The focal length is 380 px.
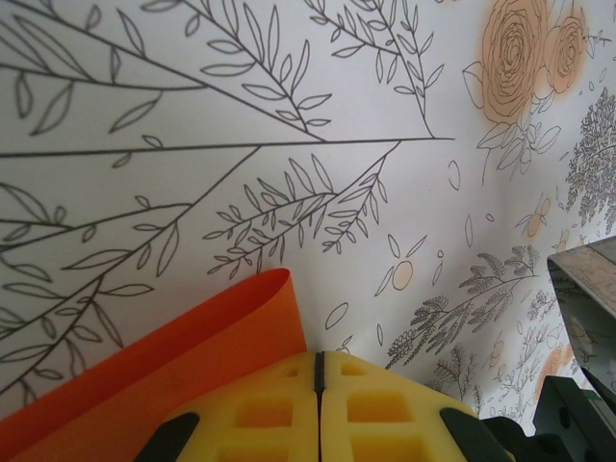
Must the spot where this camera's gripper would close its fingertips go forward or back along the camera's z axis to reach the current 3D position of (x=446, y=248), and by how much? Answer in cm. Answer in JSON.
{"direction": "forward", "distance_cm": 2.7}

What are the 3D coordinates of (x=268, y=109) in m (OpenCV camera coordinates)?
(-0.008, -0.022, 0.068)

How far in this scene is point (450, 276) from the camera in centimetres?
12.7

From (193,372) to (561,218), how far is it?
187 millimetres

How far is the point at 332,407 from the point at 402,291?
0.054 meters

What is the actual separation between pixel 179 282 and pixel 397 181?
0.059 meters

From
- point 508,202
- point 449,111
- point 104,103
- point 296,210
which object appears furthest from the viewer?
point 508,202

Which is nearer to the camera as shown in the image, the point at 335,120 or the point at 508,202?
the point at 335,120

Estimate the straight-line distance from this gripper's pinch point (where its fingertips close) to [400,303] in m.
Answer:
0.034

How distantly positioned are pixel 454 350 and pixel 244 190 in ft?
0.378

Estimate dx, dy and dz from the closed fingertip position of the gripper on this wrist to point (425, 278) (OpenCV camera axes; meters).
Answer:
(0.034, -0.020, 0.024)

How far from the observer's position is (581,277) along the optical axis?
86mm

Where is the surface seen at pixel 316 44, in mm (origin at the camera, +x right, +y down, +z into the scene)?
(1, -35, 71)

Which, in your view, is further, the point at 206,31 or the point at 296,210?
the point at 296,210

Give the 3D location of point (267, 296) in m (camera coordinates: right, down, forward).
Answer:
(-0.009, 0.014, 0.078)

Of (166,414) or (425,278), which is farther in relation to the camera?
(425,278)

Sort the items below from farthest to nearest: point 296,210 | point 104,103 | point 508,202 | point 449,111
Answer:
1. point 508,202
2. point 449,111
3. point 296,210
4. point 104,103

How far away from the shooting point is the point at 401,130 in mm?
92

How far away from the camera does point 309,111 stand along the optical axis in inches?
2.90

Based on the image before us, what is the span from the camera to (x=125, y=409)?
0.209ft

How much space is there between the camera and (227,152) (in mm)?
65

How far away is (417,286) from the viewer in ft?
0.379

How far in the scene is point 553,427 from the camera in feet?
0.418

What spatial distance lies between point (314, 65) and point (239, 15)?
0.056ft

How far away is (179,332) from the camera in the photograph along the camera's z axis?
6.8cm

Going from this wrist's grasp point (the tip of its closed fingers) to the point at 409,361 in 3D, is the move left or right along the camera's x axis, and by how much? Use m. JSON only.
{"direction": "right", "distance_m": 0.031}

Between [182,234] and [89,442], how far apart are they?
0.123ft
